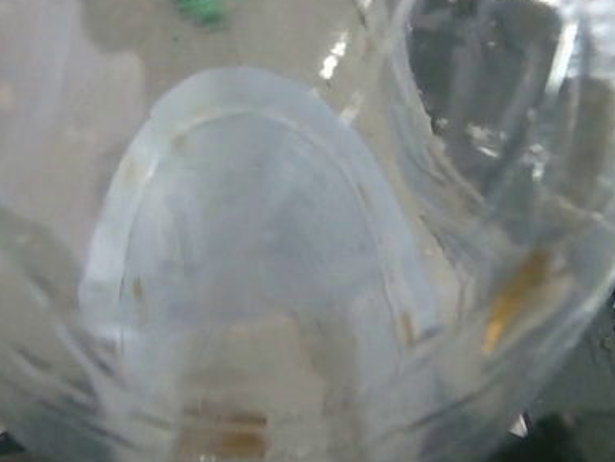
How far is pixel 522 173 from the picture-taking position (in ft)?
0.988

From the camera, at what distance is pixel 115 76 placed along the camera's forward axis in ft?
0.934

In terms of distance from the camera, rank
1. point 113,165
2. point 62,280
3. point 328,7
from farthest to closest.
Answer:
1. point 328,7
2. point 113,165
3. point 62,280

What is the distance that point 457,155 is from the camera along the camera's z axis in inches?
11.73

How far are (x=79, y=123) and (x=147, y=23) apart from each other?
5.5cm

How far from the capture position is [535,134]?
305 mm

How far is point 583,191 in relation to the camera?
1.012 feet

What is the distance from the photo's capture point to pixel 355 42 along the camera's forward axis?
0.298 meters

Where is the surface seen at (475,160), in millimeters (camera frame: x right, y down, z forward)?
(78, -32, 299)

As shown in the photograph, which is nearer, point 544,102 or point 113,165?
point 113,165

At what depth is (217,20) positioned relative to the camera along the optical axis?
0.287 m

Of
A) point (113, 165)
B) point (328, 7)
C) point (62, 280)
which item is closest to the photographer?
point (62, 280)

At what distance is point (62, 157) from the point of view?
0.274m

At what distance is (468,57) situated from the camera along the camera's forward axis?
0.304 metres

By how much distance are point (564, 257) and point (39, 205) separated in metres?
0.238

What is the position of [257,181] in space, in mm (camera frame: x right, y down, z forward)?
(-23, -22, 283)

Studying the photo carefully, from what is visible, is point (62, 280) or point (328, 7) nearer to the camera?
point (62, 280)

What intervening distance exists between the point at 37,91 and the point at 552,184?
0.241m

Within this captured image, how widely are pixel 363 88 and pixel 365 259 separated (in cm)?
8.0

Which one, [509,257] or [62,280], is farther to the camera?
[509,257]

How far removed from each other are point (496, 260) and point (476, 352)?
1.69 inches

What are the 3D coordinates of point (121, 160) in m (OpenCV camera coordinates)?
(-0.082, -0.031, 0.277)

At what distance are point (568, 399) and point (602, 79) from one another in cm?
15.5
